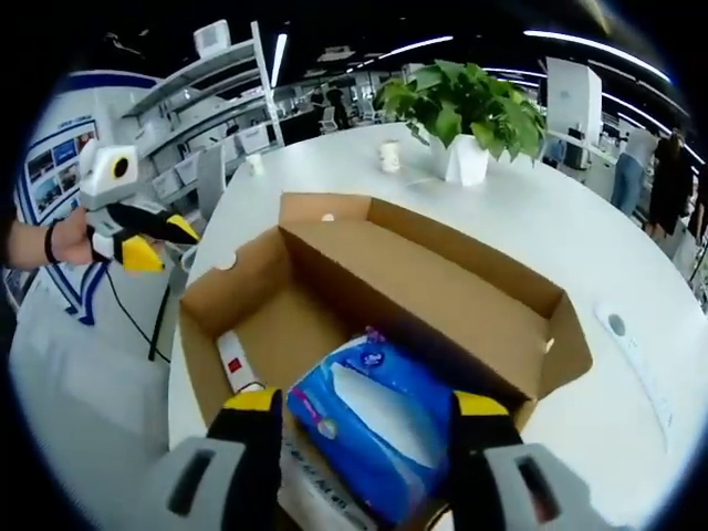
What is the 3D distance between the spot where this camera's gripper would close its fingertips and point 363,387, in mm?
28

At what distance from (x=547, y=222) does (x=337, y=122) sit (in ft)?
16.116

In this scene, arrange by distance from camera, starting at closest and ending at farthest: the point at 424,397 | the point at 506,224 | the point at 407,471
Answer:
1. the point at 407,471
2. the point at 424,397
3. the point at 506,224

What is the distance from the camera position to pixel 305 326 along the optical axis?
256 mm

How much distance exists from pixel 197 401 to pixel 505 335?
0.226 meters

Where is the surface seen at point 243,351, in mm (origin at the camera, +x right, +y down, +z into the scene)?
(-127, 70, 216)

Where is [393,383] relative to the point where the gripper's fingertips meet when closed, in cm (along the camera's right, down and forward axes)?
(0.8, 1.1, 1.8)

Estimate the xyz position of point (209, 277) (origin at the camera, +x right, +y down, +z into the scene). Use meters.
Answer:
(-0.171, -0.008, 0.217)

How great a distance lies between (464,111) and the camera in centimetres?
32.1

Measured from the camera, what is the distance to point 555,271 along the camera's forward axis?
0.867 feet

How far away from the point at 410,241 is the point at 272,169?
0.774 meters

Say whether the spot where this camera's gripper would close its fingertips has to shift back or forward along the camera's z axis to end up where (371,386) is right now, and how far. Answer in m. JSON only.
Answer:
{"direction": "forward", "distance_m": 0.021}

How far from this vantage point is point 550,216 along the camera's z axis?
0.366 meters

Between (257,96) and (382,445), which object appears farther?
(257,96)

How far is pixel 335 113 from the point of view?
12.632ft

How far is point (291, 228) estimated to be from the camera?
24.6cm

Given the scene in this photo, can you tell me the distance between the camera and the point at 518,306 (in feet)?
0.672

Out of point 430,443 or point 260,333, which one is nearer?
point 430,443

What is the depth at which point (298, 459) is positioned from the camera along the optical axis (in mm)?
153

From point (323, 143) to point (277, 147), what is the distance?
852 millimetres

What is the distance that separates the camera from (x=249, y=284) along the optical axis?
0.258 meters

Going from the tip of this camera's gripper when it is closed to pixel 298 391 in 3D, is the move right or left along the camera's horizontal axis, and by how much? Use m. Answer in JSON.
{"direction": "left", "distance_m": 0.061}

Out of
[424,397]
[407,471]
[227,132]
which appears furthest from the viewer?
[227,132]

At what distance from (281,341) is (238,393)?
8.1 cm

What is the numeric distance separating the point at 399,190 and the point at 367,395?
444mm

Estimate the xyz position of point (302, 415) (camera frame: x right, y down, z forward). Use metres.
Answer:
(-0.046, 0.097, 0.149)

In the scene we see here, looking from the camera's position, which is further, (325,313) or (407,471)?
(325,313)
